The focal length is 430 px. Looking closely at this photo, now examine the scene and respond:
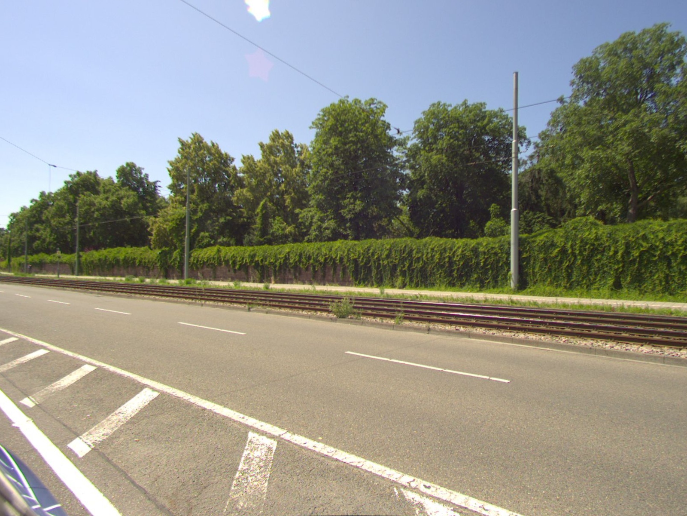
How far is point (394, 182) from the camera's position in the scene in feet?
105

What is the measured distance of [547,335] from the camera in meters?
9.57

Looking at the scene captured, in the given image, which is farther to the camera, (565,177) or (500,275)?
(565,177)

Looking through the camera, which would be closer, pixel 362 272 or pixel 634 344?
pixel 634 344

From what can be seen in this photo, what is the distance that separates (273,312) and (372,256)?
13.5 meters

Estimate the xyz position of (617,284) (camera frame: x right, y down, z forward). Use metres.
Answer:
(11.51, 1.09, 17.61)

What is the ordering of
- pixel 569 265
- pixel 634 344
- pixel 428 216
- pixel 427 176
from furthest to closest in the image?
pixel 427 176
pixel 428 216
pixel 569 265
pixel 634 344

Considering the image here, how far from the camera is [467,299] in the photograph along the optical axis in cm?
1738

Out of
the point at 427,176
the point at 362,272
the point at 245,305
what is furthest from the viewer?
the point at 427,176

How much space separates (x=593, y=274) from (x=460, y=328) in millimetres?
10933

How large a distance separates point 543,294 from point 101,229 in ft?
202

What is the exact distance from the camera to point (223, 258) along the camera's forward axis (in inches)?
1470

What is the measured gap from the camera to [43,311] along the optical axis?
15325mm

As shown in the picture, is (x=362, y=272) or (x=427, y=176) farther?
(x=427, y=176)

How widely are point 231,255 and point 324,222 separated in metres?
9.35

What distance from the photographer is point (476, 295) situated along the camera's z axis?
796 inches

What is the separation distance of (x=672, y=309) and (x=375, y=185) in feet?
89.3

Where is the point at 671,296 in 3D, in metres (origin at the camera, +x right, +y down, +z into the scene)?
(12.73, 1.44, 16.21)

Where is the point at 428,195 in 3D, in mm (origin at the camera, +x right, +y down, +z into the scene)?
(6061, -4345, 30285)

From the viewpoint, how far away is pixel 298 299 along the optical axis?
1981 centimetres

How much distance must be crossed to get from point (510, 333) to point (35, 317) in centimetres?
1346

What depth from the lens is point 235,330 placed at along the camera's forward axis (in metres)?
10.3

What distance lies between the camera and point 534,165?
38.4m
